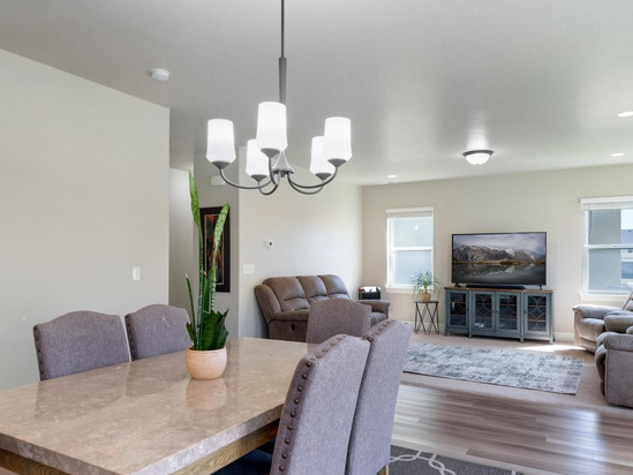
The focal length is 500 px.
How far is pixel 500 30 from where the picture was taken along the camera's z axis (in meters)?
2.97

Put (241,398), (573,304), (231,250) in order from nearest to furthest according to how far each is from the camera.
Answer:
(241,398) → (231,250) → (573,304)

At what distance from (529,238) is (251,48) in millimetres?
5780

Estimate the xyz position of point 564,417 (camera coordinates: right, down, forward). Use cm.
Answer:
(189, 138, 379)

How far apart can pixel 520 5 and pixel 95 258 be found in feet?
10.4

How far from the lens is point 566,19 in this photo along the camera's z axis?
2847 mm

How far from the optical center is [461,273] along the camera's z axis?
7.98 meters

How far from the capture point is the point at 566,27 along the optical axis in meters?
2.94

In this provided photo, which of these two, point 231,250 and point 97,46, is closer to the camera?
point 97,46

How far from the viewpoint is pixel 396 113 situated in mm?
4566

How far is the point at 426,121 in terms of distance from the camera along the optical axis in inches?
190

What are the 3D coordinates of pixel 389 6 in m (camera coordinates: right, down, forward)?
(0.37, -1.17, 2.68)

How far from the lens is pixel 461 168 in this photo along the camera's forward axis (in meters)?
7.34

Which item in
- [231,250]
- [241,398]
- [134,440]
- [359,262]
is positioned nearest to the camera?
[134,440]

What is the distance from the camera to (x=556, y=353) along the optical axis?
6303 mm

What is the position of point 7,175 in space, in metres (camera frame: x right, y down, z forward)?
(-1.94, -0.38, 3.16)

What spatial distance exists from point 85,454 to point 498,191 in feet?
25.1

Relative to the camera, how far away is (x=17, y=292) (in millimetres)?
3181

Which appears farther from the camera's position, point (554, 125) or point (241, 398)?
point (554, 125)

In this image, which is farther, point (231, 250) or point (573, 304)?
point (573, 304)

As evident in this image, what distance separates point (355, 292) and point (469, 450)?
5455 millimetres

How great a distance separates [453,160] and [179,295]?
4.03m

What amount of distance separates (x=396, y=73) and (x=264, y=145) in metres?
1.84
